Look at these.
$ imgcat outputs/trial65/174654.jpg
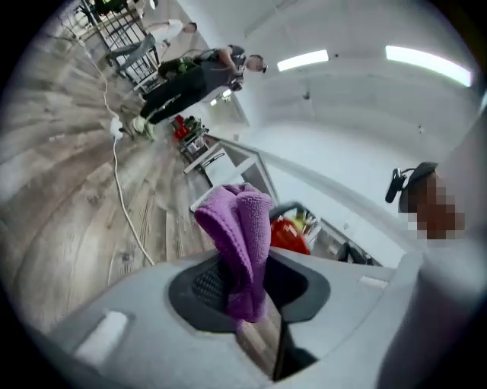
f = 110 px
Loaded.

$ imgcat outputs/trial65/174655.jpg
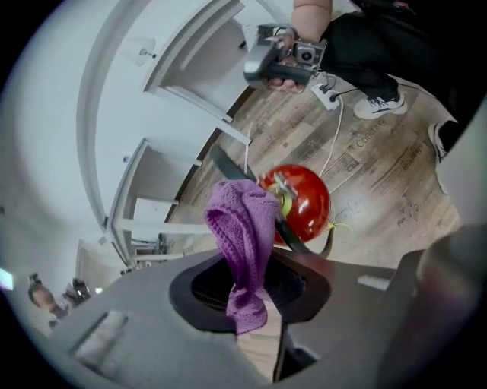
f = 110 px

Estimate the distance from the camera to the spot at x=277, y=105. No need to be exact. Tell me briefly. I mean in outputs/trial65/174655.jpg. Depth: 68cm.
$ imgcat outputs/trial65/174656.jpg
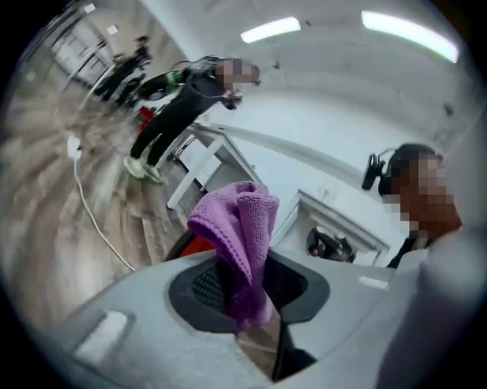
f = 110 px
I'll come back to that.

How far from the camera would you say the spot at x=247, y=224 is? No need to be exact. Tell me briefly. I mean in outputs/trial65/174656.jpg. 8cm from the camera.
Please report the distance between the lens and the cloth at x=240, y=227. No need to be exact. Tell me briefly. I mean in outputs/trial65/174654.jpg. Maybe 8cm.
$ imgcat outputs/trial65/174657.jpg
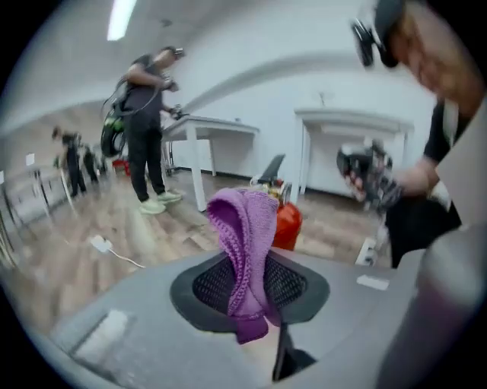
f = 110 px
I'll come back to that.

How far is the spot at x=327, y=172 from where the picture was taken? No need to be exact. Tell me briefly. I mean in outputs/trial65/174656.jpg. 119cm from the camera.
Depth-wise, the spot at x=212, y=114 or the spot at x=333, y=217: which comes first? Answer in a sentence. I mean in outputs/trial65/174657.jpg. It looks like the spot at x=333, y=217 is nearer.
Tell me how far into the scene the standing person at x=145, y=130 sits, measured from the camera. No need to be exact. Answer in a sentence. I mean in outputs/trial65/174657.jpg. The standing person at x=145, y=130 sits about 67cm away.
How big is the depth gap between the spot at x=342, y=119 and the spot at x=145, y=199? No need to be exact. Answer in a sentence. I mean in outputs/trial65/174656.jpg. My estimate is 57cm.
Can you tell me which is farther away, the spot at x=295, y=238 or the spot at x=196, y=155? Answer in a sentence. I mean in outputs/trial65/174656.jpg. It's the spot at x=196, y=155.
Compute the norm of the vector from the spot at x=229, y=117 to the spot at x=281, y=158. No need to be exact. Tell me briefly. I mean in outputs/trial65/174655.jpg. Around 79cm, point to point.
